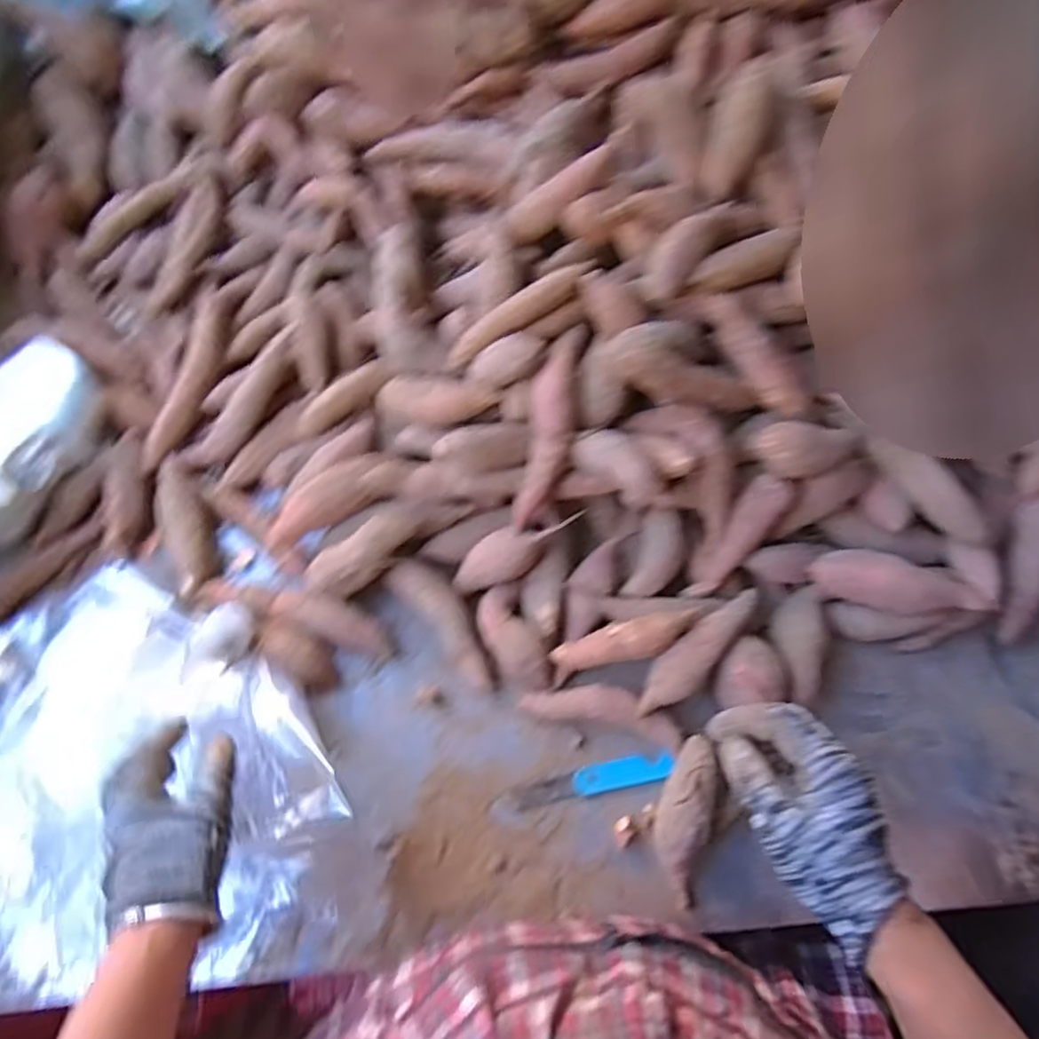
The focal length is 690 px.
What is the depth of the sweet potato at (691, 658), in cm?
53.0
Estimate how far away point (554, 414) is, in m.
0.524
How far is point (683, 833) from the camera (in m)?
0.480
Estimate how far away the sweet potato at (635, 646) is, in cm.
52.6
